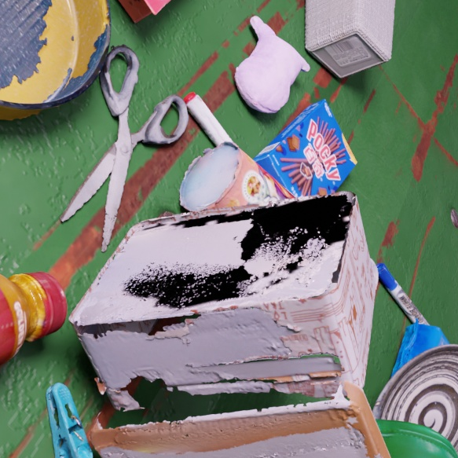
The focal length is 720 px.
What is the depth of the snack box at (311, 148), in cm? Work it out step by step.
Endpoints: (262, 168), (329, 104)
Real size ≈ 9.8 cm
Size in pixels = √((329 - 262)² + (168 - 104)²) = 93 px
Depth = focal length × real size / size in pixels = 720 × 9.8 / 93 = 75.9 cm
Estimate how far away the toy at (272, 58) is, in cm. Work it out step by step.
Endpoints: (249, 18), (308, 70)
Real size ≈ 8.1 cm
Size in pixels = √((308 - 249)² + (70 - 18)²) = 79 px
Depth = focal length × real size / size in pixels = 720 × 8.1 / 79 = 73.8 cm
